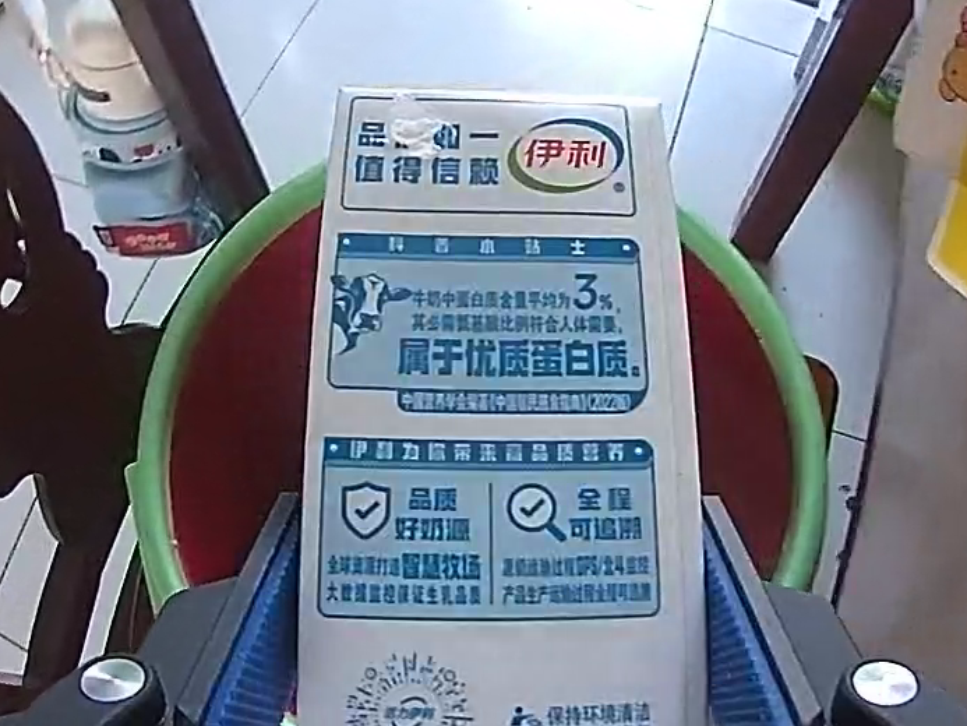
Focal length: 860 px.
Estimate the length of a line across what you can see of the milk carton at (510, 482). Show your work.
Real size ≈ 4.9 cm
Endpoints: (304, 482), (698, 482)
Size in the image = 698 - 304 = 394 px
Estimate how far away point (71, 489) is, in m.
0.404
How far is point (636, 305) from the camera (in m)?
0.114
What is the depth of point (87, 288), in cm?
39.0
